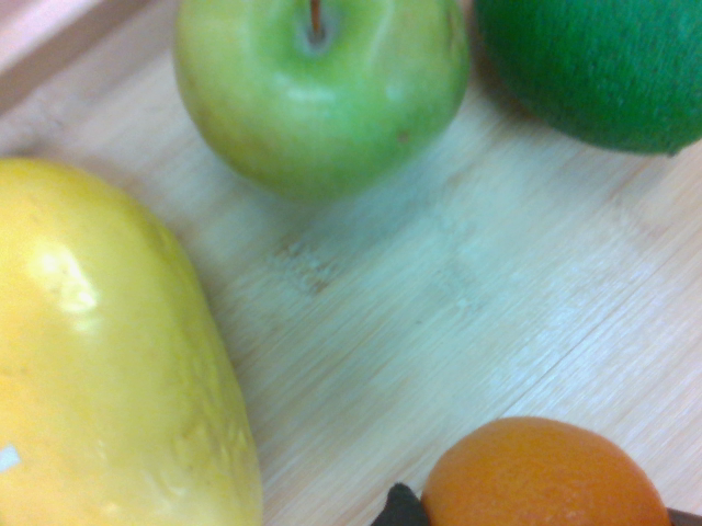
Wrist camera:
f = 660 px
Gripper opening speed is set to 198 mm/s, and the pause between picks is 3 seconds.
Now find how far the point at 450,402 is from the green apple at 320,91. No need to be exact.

113 millimeters

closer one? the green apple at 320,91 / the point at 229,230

the green apple at 320,91

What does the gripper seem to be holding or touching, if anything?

The dark gripper tips seem to be on either side of an orange fruit at the bottom edge.

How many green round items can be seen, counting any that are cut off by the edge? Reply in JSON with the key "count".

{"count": 2}

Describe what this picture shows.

A close view of a light wooden surface with a green apple, a dark green round item, a large yellow fruit-like item and an orange fruit between dark gripper tips.

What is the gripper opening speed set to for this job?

The gripper opening speed is set to 198 mm/s.

